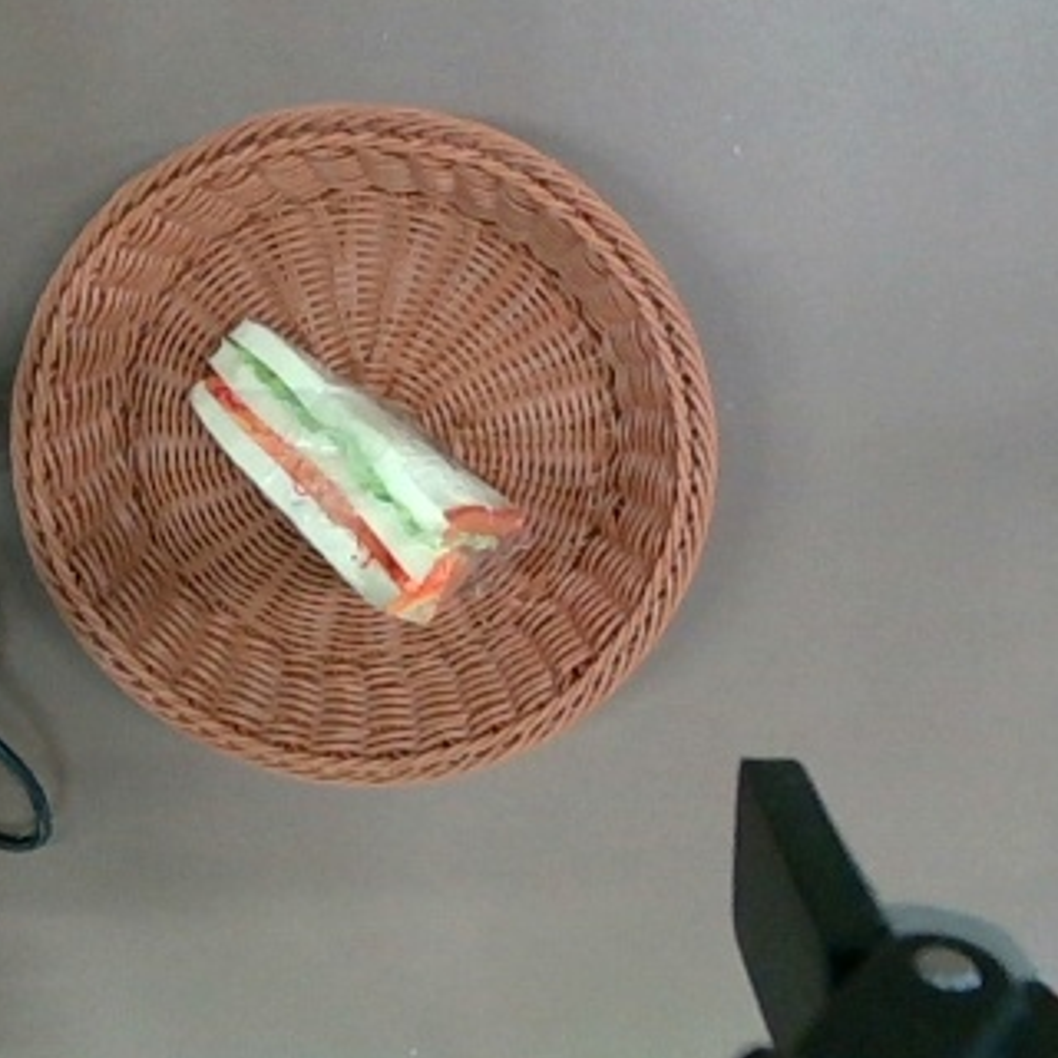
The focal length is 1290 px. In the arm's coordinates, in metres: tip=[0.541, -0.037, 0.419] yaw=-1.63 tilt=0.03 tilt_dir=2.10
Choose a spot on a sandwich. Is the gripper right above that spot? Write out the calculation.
Sandwich: pixel (355, 471)
Spot straight below the gripper: (451, 319)
Offset right in the picture ~ -0.035 m
Offset up in the picture ~ -0.046 m
Picture right, in the arm's axes = (cos(yaw), sin(yaw)) = (cos(-1.63), sin(-1.63)) = (-0.059, -0.998)
Picture up, in the arm's axes = (-sin(yaw), cos(yaw)) = (0.998, -0.059)
Move = offset right * picture right + offset up * picture up = -0.035 * (-0.059, -0.998) + (-0.046) * (0.998, -0.059) = (-0.044, 0.038) m
New position = tip + move = (0.541, -0.037) + (-0.044, 0.038) = (0.497, 0.001) m
Length of the move = sqrt((-0.044)**2 + 0.038**2) = 0.058 m
Lined up (within 0.02 m)? 0.058 >= 0.02, so no
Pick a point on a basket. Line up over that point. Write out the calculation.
Basket: pixel (110, 510)
Spot straight below the gripper: (451, 319)
Offset right in the picture ~ -0.152 m
Offset up in the picture ~ -0.083 m
Picture right, in the arm's axes = (cos(yaw), sin(yaw)) = (cos(-1.63), sin(-1.63)) = (-0.059, -0.998)
Picture up, in the arm's axes = (-sin(yaw), cos(yaw)) = (0.998, -0.059)
Move = offset right * picture right + offset up * picture up = -0.152 * (-0.059, -0.998) + (-0.083) * (0.998, -0.059) = (-0.074, 0.157) m
New position = tip + move = (0.541, -0.037) + (-0.074, 0.157) = (0.467, 0.120) m
Length of the move = sqrt((-0.074)**2 + 0.157**2) = 0.174 m
Already lined up (within 0.02 m)? 0.174 >= 0.02, so no
